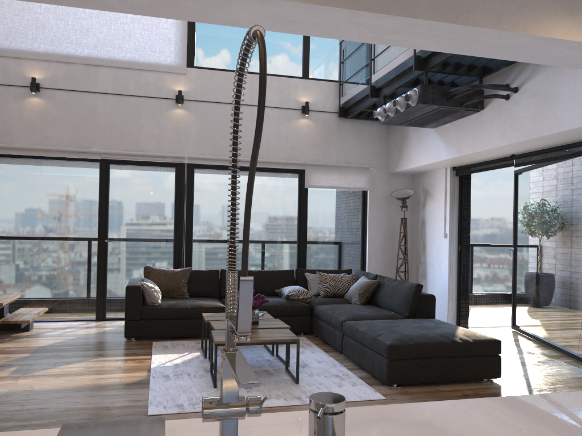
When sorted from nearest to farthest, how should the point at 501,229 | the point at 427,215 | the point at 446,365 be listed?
the point at 446,365
the point at 427,215
the point at 501,229

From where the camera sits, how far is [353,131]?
7.18 meters

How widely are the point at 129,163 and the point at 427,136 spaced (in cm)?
378

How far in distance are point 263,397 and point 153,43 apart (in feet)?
16.0

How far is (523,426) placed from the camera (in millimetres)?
1263

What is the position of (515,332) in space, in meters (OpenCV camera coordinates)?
(2.83, 1.35, 6.37)

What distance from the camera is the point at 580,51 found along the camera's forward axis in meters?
2.80

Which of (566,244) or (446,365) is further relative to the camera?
(566,244)

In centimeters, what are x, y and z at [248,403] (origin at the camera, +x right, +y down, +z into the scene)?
(-9, 36, 101)

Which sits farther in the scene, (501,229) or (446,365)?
(501,229)

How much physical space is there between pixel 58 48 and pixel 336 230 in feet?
14.1

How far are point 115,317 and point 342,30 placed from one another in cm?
508

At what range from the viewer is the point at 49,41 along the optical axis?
618cm

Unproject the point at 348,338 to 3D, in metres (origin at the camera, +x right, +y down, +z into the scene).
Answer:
(0.53, 1.04, 4.63)

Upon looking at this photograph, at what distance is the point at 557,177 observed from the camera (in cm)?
541

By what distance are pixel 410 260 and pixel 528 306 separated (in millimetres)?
1793

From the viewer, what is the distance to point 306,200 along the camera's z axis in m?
7.07

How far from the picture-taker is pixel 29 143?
6127mm

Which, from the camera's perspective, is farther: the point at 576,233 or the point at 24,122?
the point at 24,122

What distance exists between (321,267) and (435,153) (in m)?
2.23

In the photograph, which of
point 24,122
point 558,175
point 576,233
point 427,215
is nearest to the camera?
point 576,233

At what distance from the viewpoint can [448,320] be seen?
6.43m

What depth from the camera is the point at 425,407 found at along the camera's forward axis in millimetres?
1385
